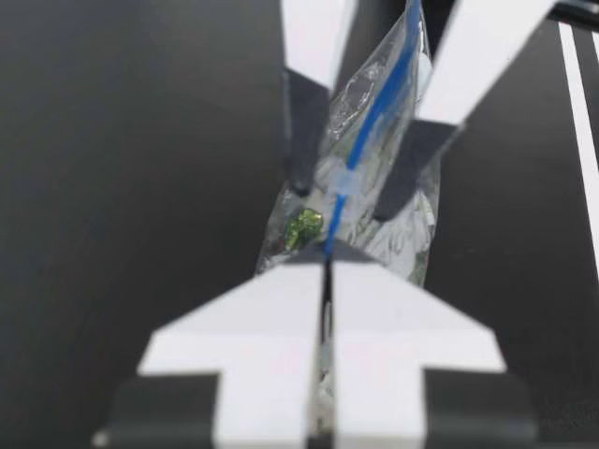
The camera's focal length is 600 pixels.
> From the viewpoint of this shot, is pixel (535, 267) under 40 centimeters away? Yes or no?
Yes.
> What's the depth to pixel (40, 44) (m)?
Looks like 0.395 meters.
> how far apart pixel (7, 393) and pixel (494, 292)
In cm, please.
Roughly 23.2 centimeters.
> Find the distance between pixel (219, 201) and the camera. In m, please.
Around 0.327 meters.
